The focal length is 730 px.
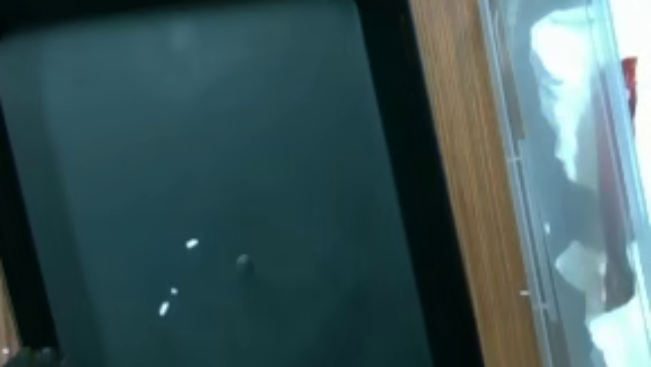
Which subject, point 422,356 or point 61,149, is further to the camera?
point 422,356

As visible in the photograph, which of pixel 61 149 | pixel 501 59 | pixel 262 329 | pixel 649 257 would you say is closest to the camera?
pixel 649 257

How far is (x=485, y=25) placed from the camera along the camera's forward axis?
396 millimetres

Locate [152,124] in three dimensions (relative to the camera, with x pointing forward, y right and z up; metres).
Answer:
(0.346, -0.077, 0.027)

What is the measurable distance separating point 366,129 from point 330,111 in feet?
0.069

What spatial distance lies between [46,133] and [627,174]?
0.252 meters

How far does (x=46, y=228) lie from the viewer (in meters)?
0.335

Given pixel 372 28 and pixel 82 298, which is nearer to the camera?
pixel 82 298

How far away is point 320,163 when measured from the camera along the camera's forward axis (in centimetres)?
37.0

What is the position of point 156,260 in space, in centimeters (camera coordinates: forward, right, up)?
(34.8, -7.4, -3.4)

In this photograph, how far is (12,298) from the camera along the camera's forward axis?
325 mm

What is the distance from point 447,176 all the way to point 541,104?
6.5 cm

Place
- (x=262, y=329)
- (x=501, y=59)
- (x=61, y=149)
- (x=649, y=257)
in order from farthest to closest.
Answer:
1. (x=501, y=59)
2. (x=262, y=329)
3. (x=61, y=149)
4. (x=649, y=257)

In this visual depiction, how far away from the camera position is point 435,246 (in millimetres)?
376

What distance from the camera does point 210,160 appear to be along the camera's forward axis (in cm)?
35.4

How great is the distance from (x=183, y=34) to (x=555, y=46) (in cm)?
18.2

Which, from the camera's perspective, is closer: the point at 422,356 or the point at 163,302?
the point at 163,302

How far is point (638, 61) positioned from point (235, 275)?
253mm

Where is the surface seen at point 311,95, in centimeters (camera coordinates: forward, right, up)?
(36.7, -0.6, 4.4)

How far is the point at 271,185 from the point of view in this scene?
0.363m

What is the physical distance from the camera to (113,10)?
338mm

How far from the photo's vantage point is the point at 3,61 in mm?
328

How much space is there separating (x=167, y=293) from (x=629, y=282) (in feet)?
0.714
